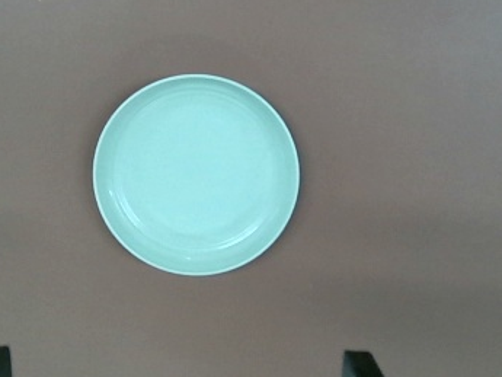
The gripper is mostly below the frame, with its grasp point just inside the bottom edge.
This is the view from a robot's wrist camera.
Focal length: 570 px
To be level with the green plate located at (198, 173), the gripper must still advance 0.40 meters.
